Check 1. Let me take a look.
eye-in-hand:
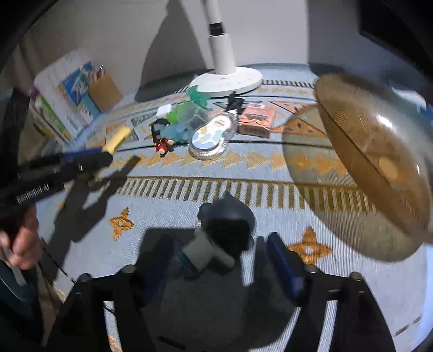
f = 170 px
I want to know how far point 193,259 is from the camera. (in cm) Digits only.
10.5

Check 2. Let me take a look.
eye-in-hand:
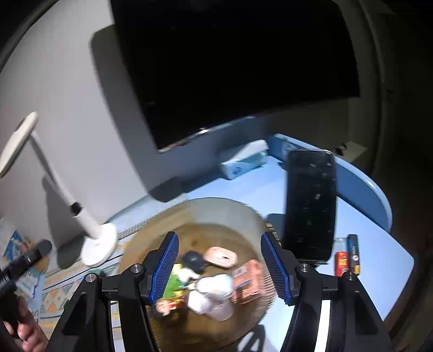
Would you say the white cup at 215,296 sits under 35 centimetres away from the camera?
Yes

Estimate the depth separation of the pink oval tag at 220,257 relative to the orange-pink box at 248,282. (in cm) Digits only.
7.3

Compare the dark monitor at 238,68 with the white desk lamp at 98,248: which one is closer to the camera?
dark monitor

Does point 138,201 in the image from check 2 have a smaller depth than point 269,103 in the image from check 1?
No

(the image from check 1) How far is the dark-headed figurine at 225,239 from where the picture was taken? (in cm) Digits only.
11.6

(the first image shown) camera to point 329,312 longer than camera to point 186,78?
No

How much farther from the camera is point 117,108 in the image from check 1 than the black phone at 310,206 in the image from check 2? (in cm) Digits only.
20.0

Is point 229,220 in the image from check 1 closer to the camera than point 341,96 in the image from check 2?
Yes

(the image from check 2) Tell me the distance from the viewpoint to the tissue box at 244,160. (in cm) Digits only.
45.9

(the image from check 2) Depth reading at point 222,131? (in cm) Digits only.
48.6

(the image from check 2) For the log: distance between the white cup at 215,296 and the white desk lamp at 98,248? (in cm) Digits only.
37.4

